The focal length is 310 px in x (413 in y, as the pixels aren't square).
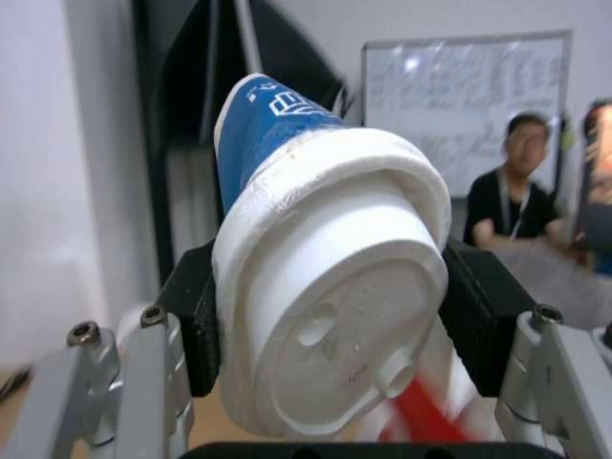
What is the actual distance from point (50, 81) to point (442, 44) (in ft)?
7.95

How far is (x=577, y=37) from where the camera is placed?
229.2 cm

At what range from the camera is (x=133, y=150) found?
33.68 inches

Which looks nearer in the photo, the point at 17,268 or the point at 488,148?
the point at 17,268

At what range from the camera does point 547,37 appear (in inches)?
89.12

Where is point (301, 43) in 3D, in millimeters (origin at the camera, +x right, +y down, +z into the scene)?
(-29, -567, 1250)

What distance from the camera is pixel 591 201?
1.00 meters

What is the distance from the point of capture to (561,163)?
7.747ft

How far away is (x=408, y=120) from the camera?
7.837ft

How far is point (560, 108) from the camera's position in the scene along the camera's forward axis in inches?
90.96

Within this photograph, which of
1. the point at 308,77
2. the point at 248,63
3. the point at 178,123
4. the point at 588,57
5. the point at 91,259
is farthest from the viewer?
the point at 588,57

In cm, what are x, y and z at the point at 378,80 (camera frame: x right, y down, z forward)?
(53.8, -85.9, 237.7)

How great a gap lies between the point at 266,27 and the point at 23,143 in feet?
2.61

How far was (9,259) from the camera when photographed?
0.72 m

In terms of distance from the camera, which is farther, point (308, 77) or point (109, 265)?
point (308, 77)

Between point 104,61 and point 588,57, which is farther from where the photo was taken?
point 588,57

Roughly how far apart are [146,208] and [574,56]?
9.851ft

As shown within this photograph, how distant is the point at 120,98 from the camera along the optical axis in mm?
811

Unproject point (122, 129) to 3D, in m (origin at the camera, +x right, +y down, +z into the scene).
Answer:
(-0.499, -0.199, 0.816)

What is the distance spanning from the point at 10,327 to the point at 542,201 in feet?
7.08

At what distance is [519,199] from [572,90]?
1.35 meters

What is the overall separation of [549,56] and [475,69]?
0.54 metres

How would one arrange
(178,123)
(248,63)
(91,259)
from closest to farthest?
(91,259) < (178,123) < (248,63)
